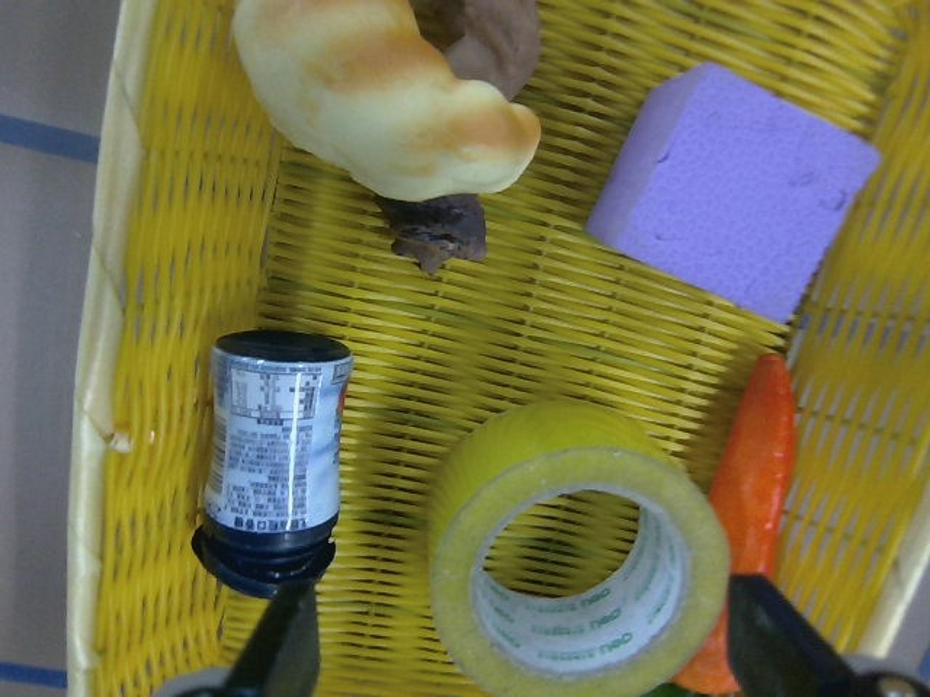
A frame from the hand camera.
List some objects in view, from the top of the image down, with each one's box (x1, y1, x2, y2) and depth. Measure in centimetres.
- yellow woven basket: [68, 0, 930, 697]; 23.3 cm
- bread roll: [232, 0, 541, 202]; 18.3 cm
- purple foam block: [587, 64, 879, 322]; 21.3 cm
- orange carrot: [674, 354, 796, 694]; 28.5 cm
- yellow tape roll: [430, 401, 728, 697]; 28.1 cm

